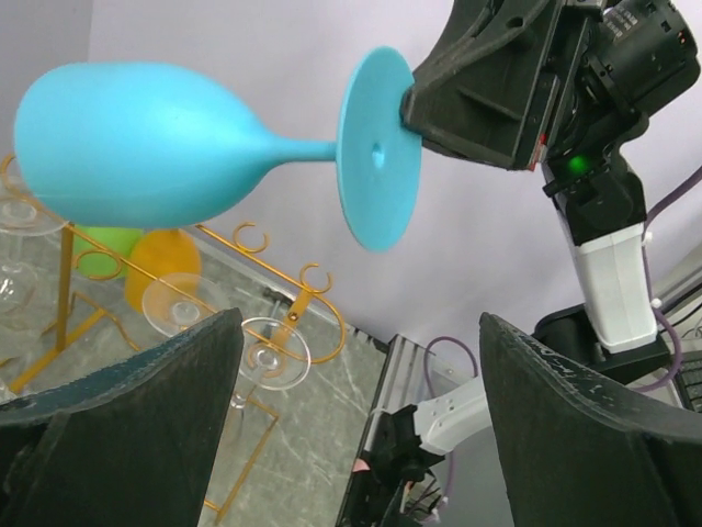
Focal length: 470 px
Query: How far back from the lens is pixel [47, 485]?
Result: Approximately 0.064 meters
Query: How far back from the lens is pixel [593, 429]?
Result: Approximately 0.067 meters
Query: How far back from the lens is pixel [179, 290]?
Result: Approximately 0.404 meters
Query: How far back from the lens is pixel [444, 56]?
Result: Approximately 0.210 meters
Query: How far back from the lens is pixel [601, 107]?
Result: Approximately 0.308 meters
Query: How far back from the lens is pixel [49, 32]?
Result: Approximately 0.707 meters
